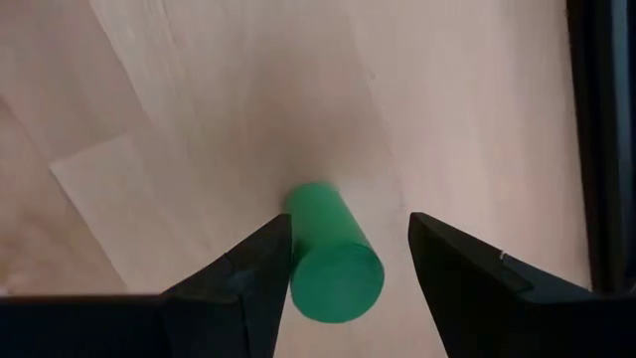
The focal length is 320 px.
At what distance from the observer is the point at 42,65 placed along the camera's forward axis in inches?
4.96

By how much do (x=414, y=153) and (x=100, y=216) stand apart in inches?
5.89

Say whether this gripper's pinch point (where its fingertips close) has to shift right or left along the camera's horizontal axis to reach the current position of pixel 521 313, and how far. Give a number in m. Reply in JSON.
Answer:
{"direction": "right", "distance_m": 0.025}

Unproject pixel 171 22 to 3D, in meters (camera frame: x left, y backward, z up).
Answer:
(0.059, -0.128, 0.063)

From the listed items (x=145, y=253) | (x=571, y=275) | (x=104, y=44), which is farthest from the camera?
(x=571, y=275)

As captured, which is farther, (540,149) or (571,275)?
(571,275)

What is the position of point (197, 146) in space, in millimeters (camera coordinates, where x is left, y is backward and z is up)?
(53, -143, 15)

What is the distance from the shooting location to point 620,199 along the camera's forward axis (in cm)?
16.4

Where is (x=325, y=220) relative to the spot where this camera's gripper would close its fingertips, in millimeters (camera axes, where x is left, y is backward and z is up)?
(8, -9, 4)

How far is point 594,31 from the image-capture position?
0.463ft

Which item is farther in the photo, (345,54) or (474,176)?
(474,176)

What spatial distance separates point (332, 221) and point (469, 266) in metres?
0.06

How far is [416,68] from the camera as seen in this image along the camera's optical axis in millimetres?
147

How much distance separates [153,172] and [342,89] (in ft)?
0.30

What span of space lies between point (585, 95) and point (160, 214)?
211 millimetres

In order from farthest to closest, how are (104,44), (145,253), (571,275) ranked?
1. (571,275)
2. (145,253)
3. (104,44)

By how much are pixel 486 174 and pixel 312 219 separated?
0.10 metres

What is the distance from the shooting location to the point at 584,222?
0.18m

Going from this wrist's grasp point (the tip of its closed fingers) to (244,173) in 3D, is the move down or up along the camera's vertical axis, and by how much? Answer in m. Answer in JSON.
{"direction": "up", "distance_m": 0.021}

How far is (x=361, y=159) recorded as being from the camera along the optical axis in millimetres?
155

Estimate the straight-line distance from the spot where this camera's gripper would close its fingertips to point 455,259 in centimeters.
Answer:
4.0

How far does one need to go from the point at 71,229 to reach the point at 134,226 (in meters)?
0.03

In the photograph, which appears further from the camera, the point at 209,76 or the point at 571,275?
the point at 571,275

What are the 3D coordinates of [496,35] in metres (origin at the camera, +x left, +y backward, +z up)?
(-0.083, -0.147, 0.067)

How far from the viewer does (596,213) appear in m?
0.17

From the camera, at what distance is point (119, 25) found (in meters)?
0.13

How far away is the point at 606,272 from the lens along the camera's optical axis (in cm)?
18.4
